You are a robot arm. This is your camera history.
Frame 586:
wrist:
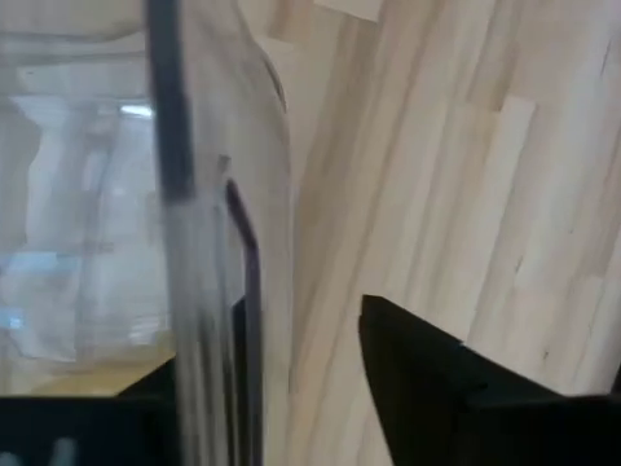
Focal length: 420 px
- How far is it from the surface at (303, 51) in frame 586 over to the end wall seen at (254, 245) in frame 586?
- Between the surface at (303, 51) in frame 586 and the end wall seen at (254, 245) in frame 586, the distance is 4.9 in.
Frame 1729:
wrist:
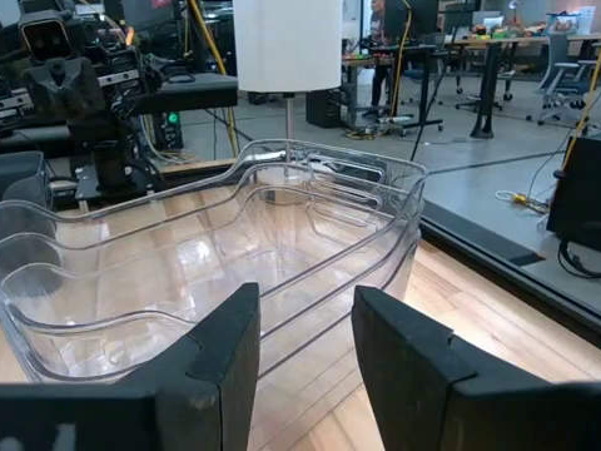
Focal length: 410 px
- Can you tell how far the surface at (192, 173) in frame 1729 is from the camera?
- The picture puts the surface at (192, 173) in frame 1729 at a depth of 30.2 in.
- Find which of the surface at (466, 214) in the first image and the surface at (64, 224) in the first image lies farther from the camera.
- Of the surface at (466, 214) in the first image and the surface at (64, 224) in the first image, the camera is farther from the surface at (466, 214) in the first image.
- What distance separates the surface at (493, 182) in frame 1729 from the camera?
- From the lens, the surface at (493, 182) in frame 1729 is about 117.4 in away.
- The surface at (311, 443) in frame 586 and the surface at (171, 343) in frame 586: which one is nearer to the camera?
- Comparing the surface at (311, 443) in frame 586 and the surface at (171, 343) in frame 586, the smaller distance from the camera belongs to the surface at (171, 343) in frame 586.
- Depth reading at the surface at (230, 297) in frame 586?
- The range from the camera to the surface at (230, 297) in frame 586 is 10.5 in.
